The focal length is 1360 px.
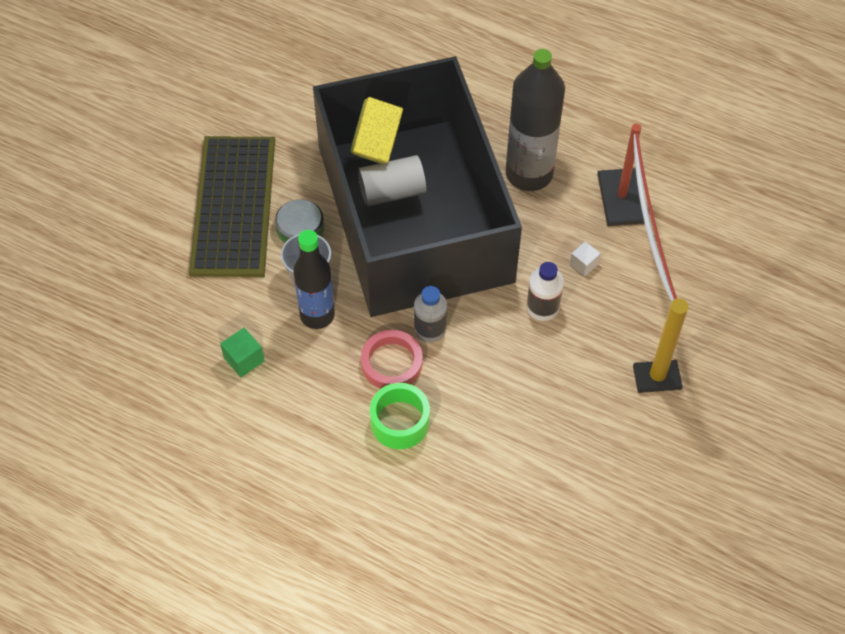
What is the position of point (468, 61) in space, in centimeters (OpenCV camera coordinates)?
(8.8, -49.1, 261.5)

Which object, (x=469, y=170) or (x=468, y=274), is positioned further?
(x=469, y=170)

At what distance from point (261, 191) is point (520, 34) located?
2.031 feet

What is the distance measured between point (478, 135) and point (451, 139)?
183mm

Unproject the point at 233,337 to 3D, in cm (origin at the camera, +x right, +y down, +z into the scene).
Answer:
(-31.1, 3.3, 224.1)

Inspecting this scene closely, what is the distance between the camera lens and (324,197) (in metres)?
2.45

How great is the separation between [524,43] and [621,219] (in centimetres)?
45.4

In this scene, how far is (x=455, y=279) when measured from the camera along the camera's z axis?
90.16 inches

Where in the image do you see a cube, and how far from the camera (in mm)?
(242, 352), 2227 mm

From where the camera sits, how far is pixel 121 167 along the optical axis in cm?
248.2

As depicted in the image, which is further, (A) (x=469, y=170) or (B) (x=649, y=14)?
(B) (x=649, y=14)

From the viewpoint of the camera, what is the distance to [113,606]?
2056mm

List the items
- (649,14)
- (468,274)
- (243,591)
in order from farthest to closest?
(649,14) > (468,274) > (243,591)

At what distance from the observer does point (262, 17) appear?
105.20 inches

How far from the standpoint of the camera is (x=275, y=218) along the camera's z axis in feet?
7.83

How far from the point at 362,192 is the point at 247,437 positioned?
0.50 meters

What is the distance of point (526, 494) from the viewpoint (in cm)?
215.1

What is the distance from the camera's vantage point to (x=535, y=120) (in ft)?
7.50
